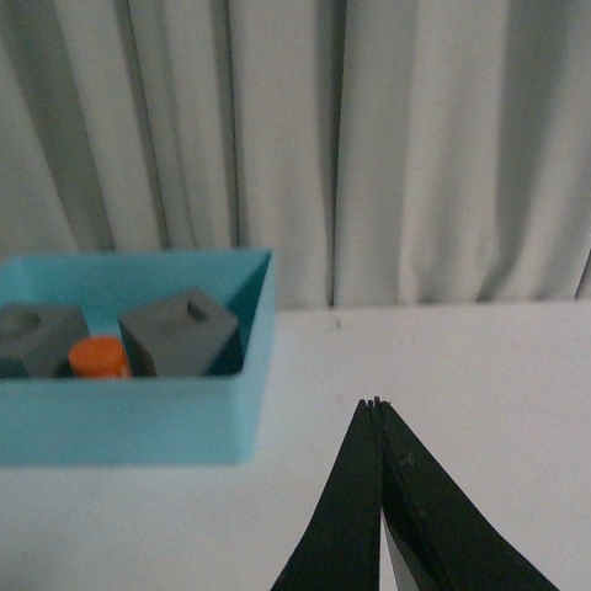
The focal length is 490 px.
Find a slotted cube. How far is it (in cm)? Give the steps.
Pixel: (184, 333)
Edges: (124, 336), (238, 330)
Apparent size = sqrt((238 - 124)^2 + (336 - 330)^2) = 114 px
True size: about 11.1 cm
Depth = focal length * true size / apparent size = 490 * 11.1 / 114 = 47.7 cm
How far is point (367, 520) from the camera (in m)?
0.07
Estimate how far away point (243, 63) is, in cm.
47.5
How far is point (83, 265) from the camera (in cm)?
58.5
